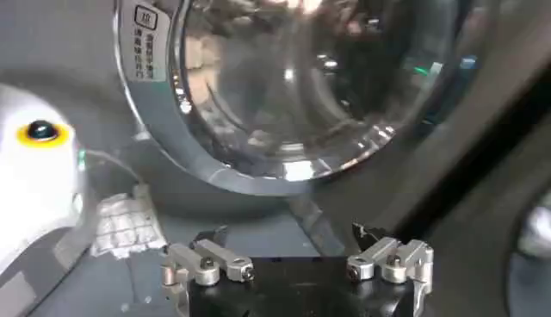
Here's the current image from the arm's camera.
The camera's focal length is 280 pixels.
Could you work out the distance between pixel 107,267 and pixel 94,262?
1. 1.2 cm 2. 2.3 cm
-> 2
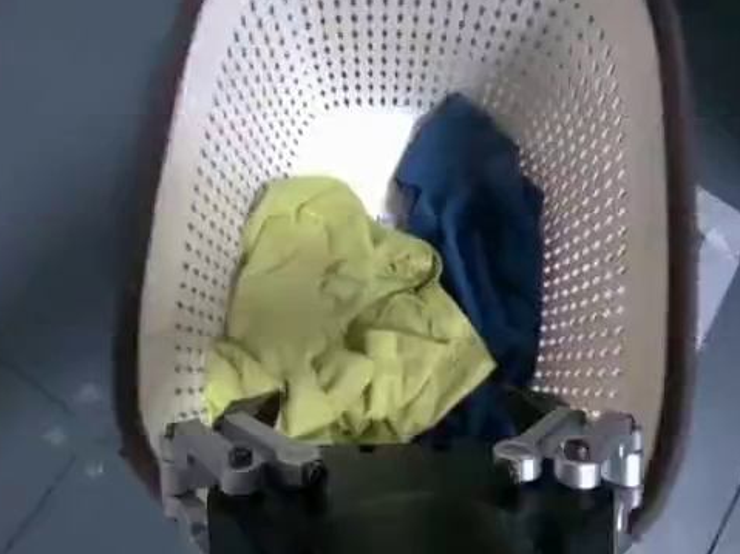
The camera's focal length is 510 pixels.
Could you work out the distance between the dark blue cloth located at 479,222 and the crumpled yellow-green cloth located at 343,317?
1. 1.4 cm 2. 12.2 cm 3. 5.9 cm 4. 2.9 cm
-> 2
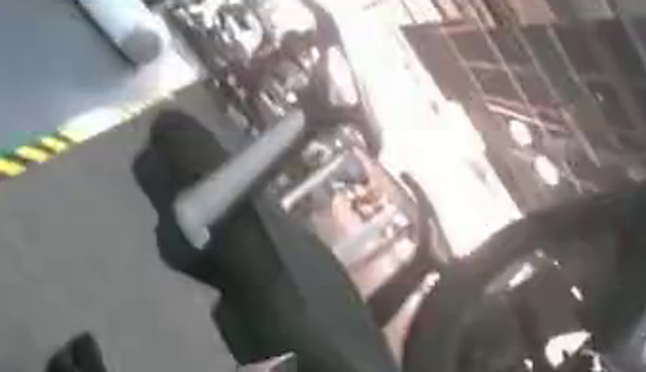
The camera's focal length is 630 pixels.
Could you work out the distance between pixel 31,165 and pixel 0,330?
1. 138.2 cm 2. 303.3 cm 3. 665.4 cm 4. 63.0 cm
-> 4
